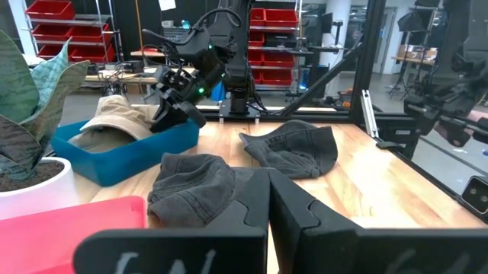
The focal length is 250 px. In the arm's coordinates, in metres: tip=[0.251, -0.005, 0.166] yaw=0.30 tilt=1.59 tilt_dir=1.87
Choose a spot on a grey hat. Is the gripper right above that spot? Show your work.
Grey hat: pixel (295, 149)
Where the gripper would land: below the picture
Error right in the picture ~ 0.100 m
Error up in the picture ~ 0.392 m
Picture right, in the arm's axes = (cos(yaw), sin(yaw)) = (cos(0.30), sin(0.30)) = (0.955, 0.296)
Picture up, in the arm's axes = (-sin(yaw), cos(yaw)) = (-0.296, 0.955)
Move = error right * picture right + error up * picture up = 0.100 * (0.955, 0.296) + 0.392 * (-0.296, 0.955) = (-0.021, 0.404) m
Goal = tip + move = (0.251, -0.005) + (-0.021, 0.404) = (0.230, 0.399) m
Length of the move = sqrt((-0.021)**2 + 0.404**2) = 0.405 m
Lined up (within 0.02 m)? 0.405 >= 0.02, so no
